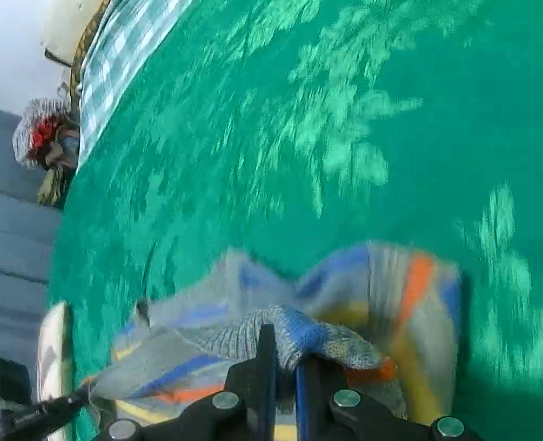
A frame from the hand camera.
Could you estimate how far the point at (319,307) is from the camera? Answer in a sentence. From the lens, the point at (319,307) is about 5.9 inches away.
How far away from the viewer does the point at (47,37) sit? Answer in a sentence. The camera sees the point at (47,37) at a depth of 52.0 inches.
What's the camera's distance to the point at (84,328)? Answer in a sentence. The z-distance from the camera to the point at (84,328) is 21.1 inches.
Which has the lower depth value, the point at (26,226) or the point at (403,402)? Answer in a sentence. Between the point at (26,226) and the point at (403,402), the one more in the foreground is the point at (403,402).
